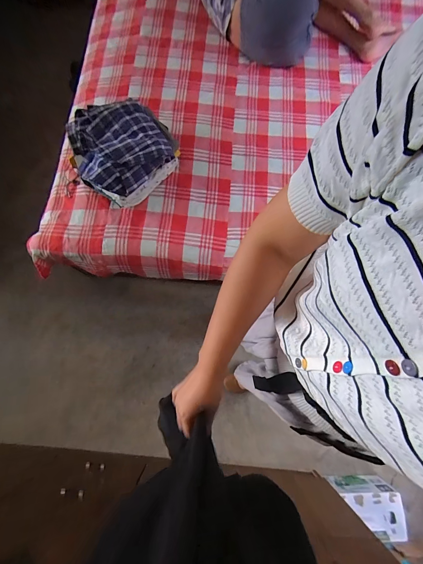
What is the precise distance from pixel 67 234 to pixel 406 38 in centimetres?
98.6

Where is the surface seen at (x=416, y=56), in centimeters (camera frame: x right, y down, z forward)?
(12.9, -14.1, 16.9)

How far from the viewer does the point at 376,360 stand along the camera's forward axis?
0.752ft

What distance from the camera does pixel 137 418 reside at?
1.158 meters

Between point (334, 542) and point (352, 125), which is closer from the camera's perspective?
point (352, 125)

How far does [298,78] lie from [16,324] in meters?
1.800

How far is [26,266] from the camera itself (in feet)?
5.141

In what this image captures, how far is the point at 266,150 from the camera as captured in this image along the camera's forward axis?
104.8cm

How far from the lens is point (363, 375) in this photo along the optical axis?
0.815ft

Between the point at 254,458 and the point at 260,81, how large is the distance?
1.623m

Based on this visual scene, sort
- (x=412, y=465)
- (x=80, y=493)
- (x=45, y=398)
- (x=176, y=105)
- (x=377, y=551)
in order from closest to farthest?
(x=412, y=465) < (x=377, y=551) < (x=80, y=493) < (x=176, y=105) < (x=45, y=398)

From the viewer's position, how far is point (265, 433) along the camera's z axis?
4.145 feet

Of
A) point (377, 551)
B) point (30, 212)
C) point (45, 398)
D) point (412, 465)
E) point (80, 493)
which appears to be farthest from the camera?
point (30, 212)

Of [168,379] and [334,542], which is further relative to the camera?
[168,379]

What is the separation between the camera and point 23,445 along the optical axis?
1.171 meters

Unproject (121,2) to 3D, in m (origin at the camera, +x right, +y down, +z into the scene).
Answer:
(-0.380, -1.175, 1.135)

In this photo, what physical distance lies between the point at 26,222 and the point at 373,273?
1.900 metres

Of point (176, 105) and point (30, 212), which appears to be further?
point (30, 212)

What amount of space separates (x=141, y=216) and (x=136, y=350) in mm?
677

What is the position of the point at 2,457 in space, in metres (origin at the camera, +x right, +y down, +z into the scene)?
(-0.797, 0.670, 1.028)

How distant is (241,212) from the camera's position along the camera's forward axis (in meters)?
0.956

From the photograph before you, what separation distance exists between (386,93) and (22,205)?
74.47 inches

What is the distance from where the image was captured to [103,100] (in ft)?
3.482
